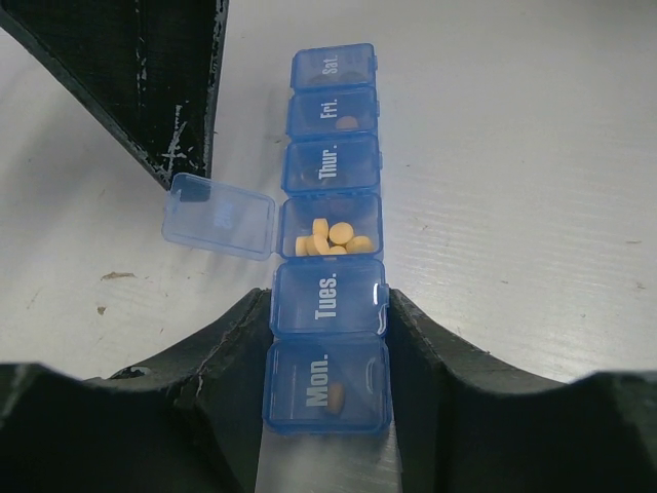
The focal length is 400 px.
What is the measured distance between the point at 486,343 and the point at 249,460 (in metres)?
0.089

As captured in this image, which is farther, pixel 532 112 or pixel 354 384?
pixel 532 112

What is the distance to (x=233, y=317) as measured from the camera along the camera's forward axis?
111mm

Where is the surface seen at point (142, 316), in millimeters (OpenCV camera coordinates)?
(-79, 28, 169)

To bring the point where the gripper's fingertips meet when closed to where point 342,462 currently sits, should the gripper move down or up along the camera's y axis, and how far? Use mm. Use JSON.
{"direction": "down", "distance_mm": 53}

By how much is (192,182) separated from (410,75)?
129 mm

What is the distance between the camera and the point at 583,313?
5.63 inches

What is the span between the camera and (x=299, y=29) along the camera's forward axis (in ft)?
0.780

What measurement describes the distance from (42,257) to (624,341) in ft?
0.810

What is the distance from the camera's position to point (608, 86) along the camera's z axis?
0.608ft

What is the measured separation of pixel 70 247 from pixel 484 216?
19.0 centimetres

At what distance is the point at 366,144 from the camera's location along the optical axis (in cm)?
16.3

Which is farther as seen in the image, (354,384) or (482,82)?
(482,82)

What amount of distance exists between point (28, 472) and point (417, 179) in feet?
0.545

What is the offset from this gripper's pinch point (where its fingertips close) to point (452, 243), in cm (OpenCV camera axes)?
(5.0, -2.1, 1.3)

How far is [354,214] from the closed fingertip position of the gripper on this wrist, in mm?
34

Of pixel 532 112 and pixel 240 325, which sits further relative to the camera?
pixel 532 112

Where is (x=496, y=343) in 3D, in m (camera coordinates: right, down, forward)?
(0.060, 0.033, 0.143)

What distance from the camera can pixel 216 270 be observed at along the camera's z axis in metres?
0.173

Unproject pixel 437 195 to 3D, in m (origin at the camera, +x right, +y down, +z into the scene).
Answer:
(0.047, -0.024, 0.173)

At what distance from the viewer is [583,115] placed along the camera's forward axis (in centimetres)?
18.1

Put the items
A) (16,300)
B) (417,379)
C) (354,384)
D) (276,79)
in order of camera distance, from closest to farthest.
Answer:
(417,379) → (354,384) → (16,300) → (276,79)

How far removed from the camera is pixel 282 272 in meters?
0.143

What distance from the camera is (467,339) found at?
14.5 cm

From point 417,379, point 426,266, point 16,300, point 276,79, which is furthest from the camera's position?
point 276,79

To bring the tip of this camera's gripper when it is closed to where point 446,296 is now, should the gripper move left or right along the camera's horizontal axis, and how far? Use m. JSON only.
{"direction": "right", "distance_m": 0.045}

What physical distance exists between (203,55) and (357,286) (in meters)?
0.090
